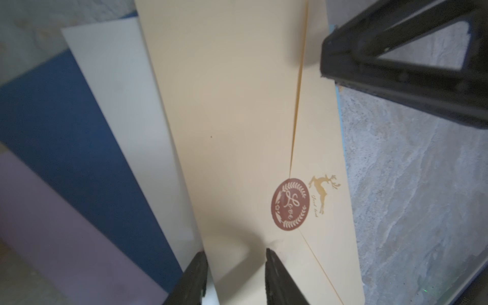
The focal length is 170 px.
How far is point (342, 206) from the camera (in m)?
0.129
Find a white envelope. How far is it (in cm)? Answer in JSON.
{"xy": [127, 105], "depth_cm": 7.5}
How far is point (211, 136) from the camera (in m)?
0.088
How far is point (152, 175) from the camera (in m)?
0.082
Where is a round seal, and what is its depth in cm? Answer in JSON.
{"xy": [290, 204], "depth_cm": 10.9}
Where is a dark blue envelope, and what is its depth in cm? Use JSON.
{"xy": [78, 131], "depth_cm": 7.1}
